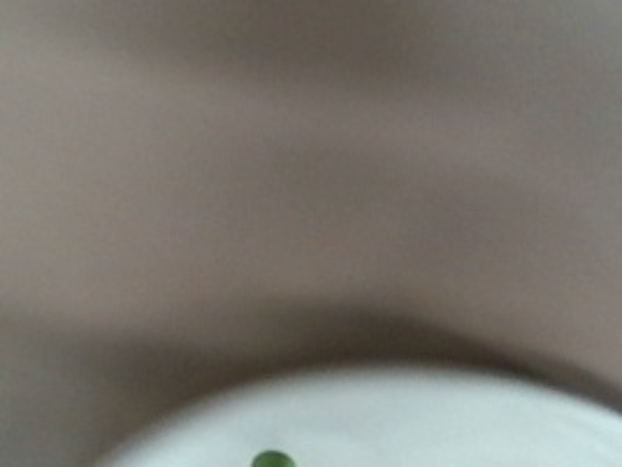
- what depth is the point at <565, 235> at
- 0.200 m
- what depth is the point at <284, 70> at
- 0.191 m
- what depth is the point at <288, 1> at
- 0.185 m
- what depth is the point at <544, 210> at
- 0.198 m
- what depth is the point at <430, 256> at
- 0.204 m
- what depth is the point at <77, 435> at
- 0.230 m
